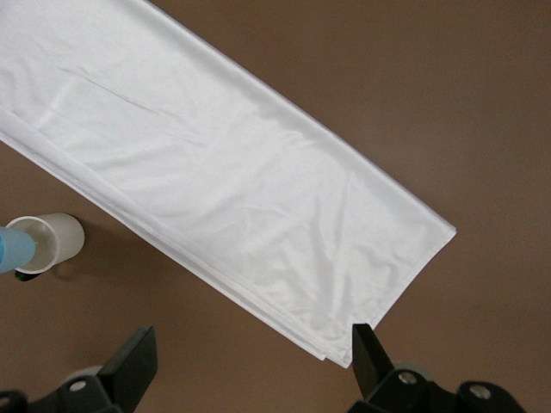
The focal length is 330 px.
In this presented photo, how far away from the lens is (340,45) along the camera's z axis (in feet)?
1.948

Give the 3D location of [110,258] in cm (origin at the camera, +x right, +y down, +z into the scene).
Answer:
(-31.5, 9.6, 62.5)

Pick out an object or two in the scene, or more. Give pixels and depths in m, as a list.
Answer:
- cup (15, 246): 0.465 m
- mug (59, 241): 0.541 m

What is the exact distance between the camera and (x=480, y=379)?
25.78 inches

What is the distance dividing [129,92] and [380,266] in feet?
1.843

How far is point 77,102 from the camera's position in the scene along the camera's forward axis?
0.595m

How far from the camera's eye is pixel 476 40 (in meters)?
0.593

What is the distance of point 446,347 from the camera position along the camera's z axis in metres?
0.648

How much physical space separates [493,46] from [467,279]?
430 mm

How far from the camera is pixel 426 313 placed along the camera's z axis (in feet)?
2.105

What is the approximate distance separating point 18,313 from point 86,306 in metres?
0.131

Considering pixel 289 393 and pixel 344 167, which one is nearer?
pixel 344 167

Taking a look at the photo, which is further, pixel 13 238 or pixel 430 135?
pixel 430 135

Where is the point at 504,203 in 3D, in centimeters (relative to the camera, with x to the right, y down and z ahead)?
(42.8, -0.8, 62.1)

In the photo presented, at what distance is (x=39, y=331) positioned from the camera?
2.092 ft

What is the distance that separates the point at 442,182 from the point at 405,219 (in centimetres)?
9.8

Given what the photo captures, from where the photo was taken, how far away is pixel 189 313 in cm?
63.6

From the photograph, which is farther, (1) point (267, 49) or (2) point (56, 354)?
(2) point (56, 354)
